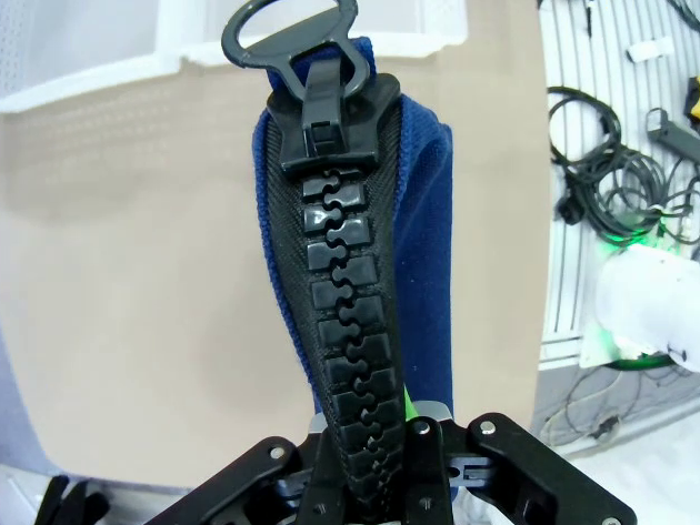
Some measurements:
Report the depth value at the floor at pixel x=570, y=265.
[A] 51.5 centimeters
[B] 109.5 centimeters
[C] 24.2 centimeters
[A]
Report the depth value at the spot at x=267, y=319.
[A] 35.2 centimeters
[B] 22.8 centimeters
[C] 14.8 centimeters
[A]
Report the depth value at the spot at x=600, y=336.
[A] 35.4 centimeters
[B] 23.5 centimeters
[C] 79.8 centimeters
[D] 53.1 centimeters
[D]
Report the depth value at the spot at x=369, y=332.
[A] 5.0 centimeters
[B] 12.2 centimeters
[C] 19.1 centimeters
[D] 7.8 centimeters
[D]
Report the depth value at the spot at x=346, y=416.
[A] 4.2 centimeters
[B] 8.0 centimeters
[B]
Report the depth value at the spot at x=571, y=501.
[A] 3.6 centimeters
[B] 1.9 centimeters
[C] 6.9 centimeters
[C]
